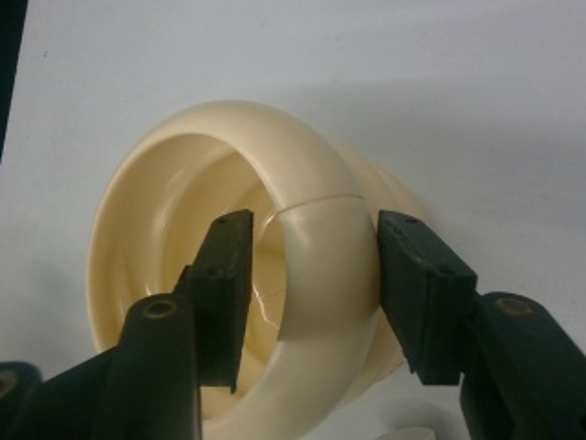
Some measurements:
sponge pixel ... not visible
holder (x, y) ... 295,184
